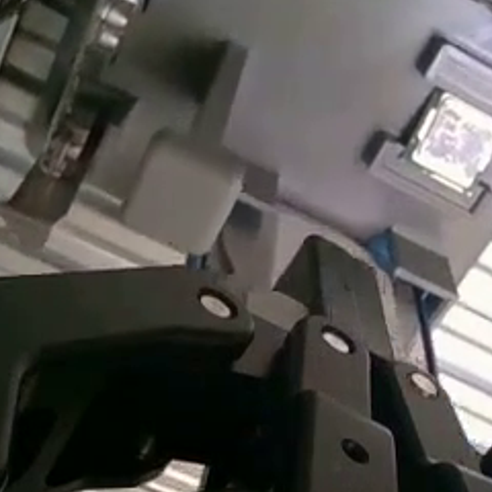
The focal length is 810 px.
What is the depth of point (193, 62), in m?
0.346
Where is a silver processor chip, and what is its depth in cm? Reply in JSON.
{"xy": [456, 138], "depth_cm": 35.5}
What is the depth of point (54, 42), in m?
0.350
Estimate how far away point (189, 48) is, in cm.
34.3
